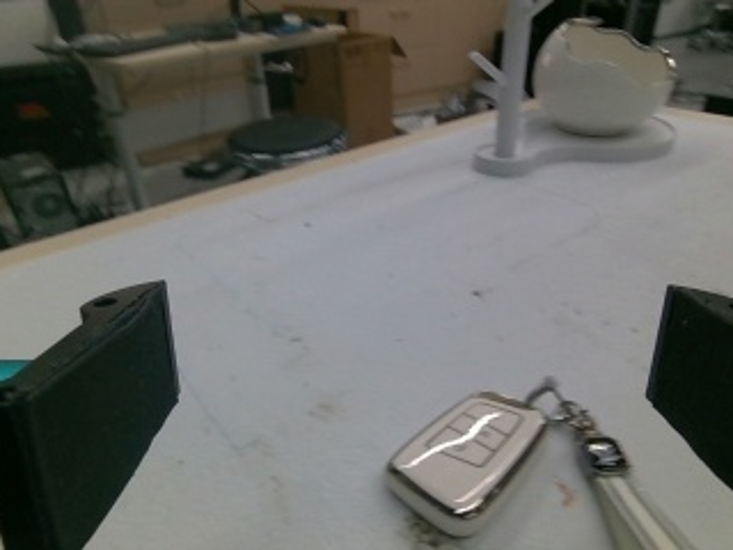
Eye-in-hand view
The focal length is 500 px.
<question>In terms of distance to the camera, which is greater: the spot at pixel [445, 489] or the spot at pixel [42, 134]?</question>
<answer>The spot at pixel [42, 134].</answer>
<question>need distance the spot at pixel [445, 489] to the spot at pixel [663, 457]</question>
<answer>0.099 meters.</answer>
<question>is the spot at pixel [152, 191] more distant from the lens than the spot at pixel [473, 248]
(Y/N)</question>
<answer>Y.</answer>
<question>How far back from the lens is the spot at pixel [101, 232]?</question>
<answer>0.404 meters.</answer>
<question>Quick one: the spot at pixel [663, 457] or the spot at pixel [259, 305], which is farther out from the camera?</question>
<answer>The spot at pixel [259, 305].</answer>
